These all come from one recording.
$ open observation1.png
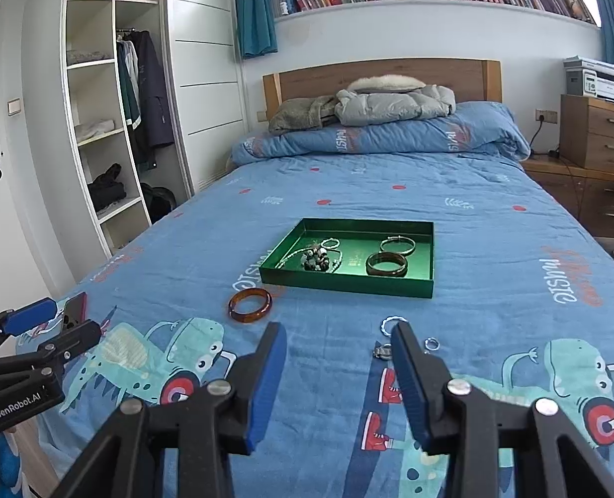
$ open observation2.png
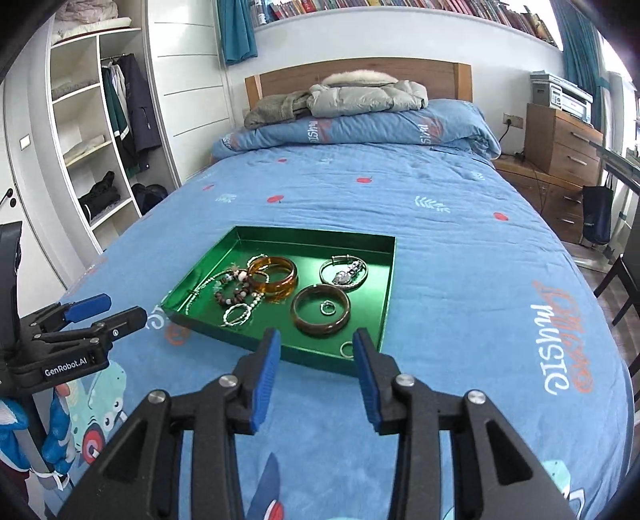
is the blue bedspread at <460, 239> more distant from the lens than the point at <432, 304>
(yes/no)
Yes
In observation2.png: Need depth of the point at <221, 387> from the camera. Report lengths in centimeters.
7.1 centimeters
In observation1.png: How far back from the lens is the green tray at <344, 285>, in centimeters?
49.3 centimeters
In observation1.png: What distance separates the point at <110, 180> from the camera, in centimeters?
132.1 centimeters
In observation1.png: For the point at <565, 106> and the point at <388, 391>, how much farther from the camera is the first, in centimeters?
92.8 centimeters
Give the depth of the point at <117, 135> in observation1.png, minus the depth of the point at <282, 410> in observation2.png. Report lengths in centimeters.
106.7 centimeters
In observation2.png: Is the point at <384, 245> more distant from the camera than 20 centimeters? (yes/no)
Yes
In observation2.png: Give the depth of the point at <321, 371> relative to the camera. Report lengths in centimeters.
24.4 centimeters
